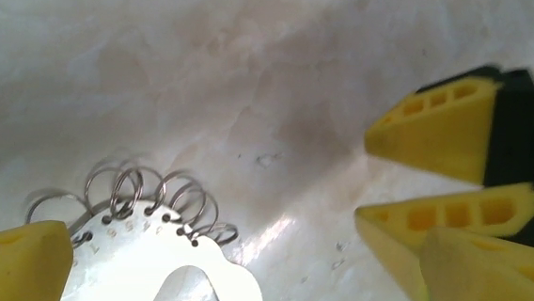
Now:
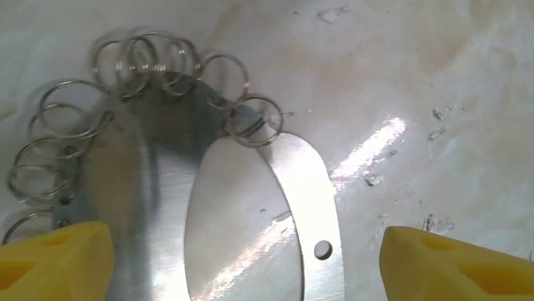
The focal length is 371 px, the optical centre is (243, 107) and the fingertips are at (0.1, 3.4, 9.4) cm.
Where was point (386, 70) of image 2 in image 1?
[305, 207]
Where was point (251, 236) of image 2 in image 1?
out of view
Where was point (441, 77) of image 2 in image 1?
[344, 215]
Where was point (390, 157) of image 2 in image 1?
[302, 283]
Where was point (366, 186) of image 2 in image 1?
out of view
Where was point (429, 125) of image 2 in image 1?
[333, 256]
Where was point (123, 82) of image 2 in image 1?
[104, 204]
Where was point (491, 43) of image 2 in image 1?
[381, 190]
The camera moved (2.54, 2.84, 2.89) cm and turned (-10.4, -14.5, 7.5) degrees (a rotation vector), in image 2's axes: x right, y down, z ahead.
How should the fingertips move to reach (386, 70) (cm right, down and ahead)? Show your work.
Same point in image 1: (305, 207)
Lens distortion: small
Without the rotation = (305, 207) rotated by (10.4, 14.5, -7.5) degrees = (414, 127)
Shift in y = 127 − 70 = 57 px
Pixels from centre = 127 − 107 = 20 px
Depth = (focal length × move down − pixels from centre × move ahead) / shift = (371 × 2.84 − 20 × 2.89) / 57 = (1053.64 − 57.8) / 57 = 995.84 / 57 = 17.5 cm
Right of the camera = (x − centre x) × depth / focal length = (386 − 243) × 17.5 / 371 = 6.7 cm
Down from the camera = (y − centre y) × depth / focal length = (70 − 107) × 17.5 / 371 = -1.7 cm
From the fingertips = (right, down, depth) − fingertips = (6.7, -1.7, 17.5) − (0.1, 3.4, 9.4) = (6.6, -5.1, 8.1) cm
If I closed now, would that point be between the fingertips? no
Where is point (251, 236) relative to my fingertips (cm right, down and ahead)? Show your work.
Same point in image 1: out of view, so can't triangulate
Depth ≈ 16.0 cm
Right of the camera = (x − centre x) × depth / focal length = (251 − 243) × 16.0 / 371 = 0.3 cm
Down from the camera = (y − centre y) × depth / focal length = (236 − 107) × 16.0 / 371 = 5.6 cm
From the fingertips = (right, down, depth) − fingertips = (0.3, 5.6, 16.0) − (0.1, 3.4, 9.4) = (0.2, 2.2, 6.6) cm
If I closed now, would that point be between the fingertips? no
